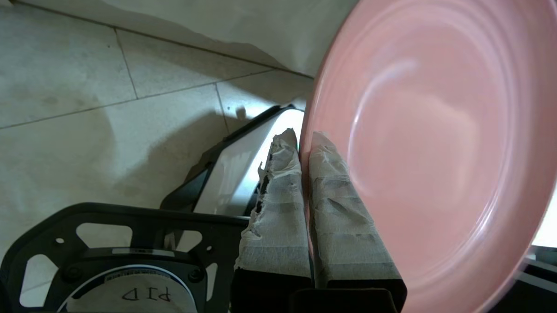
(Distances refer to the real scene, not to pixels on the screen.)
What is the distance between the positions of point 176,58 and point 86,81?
0.193 meters

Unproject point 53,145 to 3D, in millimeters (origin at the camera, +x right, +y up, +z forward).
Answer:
(-470, 23, 620)

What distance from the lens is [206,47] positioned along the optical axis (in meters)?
0.687

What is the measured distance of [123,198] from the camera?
0.684m

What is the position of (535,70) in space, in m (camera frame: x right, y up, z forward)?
(0.149, 0.050, 0.174)

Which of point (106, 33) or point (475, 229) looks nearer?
point (475, 229)

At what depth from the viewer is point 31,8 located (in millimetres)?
577

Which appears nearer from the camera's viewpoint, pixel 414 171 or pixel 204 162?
pixel 414 171

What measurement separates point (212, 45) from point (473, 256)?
0.627 m

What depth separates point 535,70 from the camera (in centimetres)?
17.4

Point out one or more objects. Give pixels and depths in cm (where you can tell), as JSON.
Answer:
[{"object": "plate", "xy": [442, 141], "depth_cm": 17.6}, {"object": "white round label", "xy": [127, 296]}]

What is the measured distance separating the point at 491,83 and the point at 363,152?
0.093m

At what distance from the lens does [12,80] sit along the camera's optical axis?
1.909ft

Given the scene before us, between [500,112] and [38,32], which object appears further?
[38,32]

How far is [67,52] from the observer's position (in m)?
0.610

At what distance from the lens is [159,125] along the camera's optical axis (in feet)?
2.283

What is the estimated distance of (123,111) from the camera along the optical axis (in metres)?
0.663

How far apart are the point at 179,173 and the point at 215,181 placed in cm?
22.4
